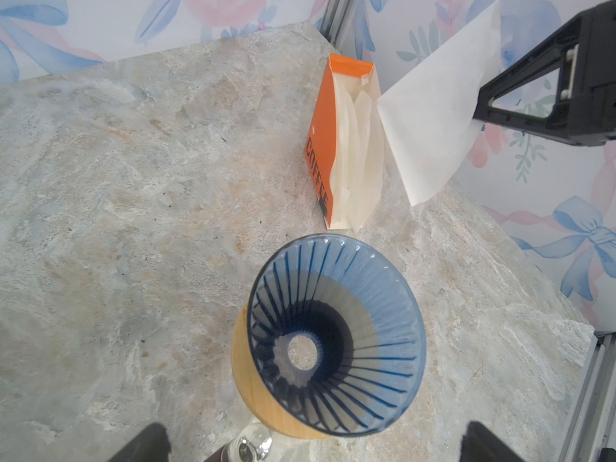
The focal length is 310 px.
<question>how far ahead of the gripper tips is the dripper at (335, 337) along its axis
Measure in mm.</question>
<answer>Still 108 mm.</answer>
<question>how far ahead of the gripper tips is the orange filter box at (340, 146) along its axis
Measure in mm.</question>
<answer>Estimated 288 mm.</answer>
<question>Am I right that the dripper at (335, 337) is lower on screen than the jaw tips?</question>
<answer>No.</answer>
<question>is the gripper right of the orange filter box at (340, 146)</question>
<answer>No</answer>
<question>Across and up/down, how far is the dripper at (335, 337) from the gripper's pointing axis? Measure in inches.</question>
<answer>The sideways and vertical offset from the gripper's axis to the dripper at (335, 337) is 0.6 in to the right and 2.1 in down.</answer>
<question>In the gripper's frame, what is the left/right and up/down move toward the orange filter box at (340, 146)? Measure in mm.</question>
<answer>It's 30 mm to the right and 41 mm up.</answer>
